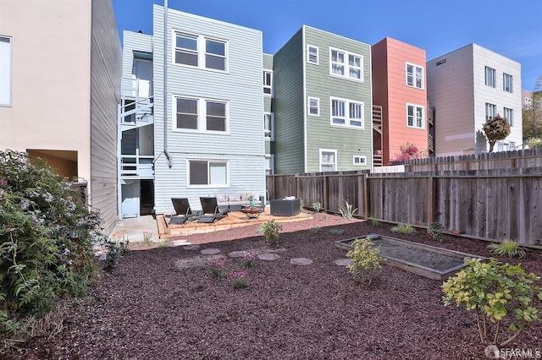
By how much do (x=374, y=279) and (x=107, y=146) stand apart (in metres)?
8.70

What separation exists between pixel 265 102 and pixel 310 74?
3406mm

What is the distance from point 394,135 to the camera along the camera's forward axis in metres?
16.3

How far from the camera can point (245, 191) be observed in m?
12.3

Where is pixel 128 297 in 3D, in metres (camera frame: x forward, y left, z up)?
(3.23, 1.75, -1.44)

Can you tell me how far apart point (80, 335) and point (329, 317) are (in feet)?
7.68

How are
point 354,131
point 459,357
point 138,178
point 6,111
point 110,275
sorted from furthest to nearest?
point 354,131 → point 138,178 → point 6,111 → point 110,275 → point 459,357

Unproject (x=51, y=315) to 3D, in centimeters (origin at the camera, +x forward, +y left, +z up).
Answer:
(247, 206, -128)

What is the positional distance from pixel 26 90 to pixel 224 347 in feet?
22.2

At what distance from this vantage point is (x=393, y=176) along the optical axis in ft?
24.5

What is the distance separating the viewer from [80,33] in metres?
5.94

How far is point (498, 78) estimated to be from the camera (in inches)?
773

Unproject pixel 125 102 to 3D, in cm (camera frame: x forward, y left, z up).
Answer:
(1203, 663, 354)

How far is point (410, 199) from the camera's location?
6.91 metres

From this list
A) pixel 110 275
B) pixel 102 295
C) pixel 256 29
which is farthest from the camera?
pixel 256 29

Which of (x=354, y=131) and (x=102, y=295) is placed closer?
(x=102, y=295)

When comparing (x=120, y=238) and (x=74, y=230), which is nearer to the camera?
(x=74, y=230)

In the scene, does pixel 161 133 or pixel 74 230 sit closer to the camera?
pixel 74 230

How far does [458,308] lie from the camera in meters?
2.84

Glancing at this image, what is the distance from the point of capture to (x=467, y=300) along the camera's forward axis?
1.91 m

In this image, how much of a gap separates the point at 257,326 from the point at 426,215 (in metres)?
5.61

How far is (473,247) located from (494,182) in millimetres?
1314

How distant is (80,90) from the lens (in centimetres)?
593
